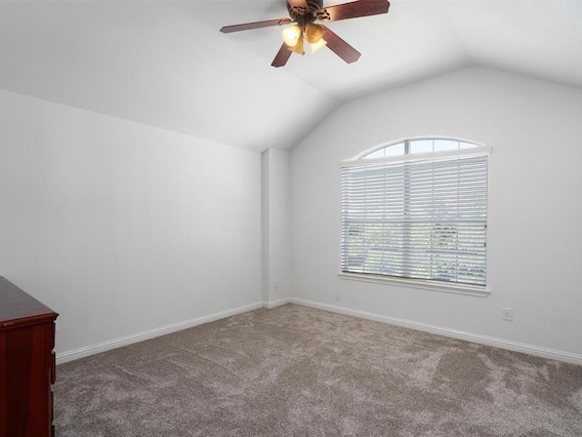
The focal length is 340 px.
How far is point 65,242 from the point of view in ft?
9.74

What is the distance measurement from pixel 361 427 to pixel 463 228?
2.42 m

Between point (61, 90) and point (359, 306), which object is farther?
point (359, 306)

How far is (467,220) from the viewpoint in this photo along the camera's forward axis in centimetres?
358

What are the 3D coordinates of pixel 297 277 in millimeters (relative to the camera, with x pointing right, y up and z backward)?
(98, -876, -5001)

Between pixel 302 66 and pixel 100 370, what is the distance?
3.34 meters

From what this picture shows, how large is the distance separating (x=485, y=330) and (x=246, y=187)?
129 inches

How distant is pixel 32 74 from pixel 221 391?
2829mm

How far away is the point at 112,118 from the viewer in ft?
10.7

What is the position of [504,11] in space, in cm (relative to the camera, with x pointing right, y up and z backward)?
(135, 130, -213)

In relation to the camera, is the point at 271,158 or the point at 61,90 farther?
the point at 271,158

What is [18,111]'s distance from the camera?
2.73 meters

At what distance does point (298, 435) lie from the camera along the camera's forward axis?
197cm

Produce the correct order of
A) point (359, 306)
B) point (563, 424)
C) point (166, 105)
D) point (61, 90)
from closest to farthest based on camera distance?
point (563, 424) < point (61, 90) < point (166, 105) < point (359, 306)

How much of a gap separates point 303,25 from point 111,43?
150 cm

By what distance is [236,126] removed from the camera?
407 centimetres

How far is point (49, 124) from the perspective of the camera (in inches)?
114

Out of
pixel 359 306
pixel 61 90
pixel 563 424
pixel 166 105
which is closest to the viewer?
pixel 563 424

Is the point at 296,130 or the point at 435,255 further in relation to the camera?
the point at 296,130

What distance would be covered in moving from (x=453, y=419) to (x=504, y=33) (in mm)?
2695

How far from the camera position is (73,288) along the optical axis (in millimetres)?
3009

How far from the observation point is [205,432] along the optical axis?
6.55 ft

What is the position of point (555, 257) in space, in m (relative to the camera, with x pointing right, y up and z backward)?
(2.40, -0.36, -3.06)
